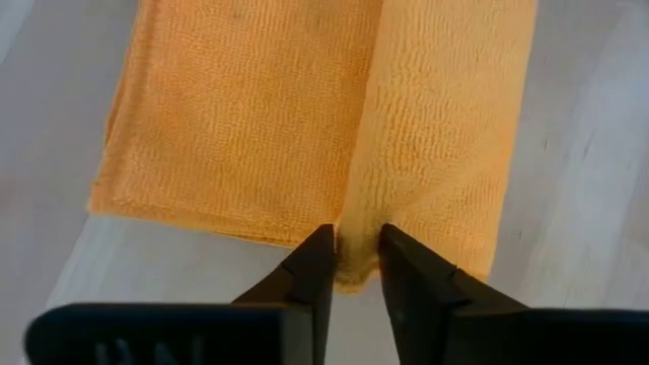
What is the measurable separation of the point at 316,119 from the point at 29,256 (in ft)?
0.389

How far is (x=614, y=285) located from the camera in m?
0.171

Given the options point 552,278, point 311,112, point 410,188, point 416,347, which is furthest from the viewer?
point 552,278

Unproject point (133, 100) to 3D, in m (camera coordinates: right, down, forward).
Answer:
(-0.071, -0.031, 0.120)

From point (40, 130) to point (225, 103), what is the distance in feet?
0.223

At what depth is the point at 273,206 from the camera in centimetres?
13.1

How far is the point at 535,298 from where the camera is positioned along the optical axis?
0.161 metres

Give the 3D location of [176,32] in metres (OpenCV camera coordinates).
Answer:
(-0.058, -0.059, 0.125)

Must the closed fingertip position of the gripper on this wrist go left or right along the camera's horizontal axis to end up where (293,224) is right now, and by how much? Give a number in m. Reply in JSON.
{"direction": "left", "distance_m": 0.024}

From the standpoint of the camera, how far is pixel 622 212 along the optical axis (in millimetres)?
173

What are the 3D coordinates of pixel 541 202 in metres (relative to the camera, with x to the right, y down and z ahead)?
(0.107, 0.008, 0.163)

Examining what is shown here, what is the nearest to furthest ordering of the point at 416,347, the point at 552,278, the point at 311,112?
the point at 416,347 → the point at 311,112 → the point at 552,278

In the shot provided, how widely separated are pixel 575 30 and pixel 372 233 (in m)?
0.163

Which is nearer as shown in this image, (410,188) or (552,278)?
(410,188)

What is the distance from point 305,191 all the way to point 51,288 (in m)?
0.101

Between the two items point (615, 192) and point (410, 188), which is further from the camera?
point (615, 192)

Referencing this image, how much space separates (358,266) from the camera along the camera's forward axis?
0.354 ft

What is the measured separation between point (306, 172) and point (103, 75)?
0.087m

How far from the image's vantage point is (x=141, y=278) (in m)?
0.126

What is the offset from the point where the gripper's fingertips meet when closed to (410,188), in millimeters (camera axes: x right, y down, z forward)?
(19, -18, 4)

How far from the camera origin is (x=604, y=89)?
173 millimetres

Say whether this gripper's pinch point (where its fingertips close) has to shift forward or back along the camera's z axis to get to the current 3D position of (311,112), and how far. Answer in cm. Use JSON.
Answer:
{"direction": "forward", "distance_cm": 2.8}

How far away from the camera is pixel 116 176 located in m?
0.116

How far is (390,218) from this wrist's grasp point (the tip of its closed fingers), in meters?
0.014

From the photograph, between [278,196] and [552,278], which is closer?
[278,196]

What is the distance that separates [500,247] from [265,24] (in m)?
0.148

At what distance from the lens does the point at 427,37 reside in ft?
0.384
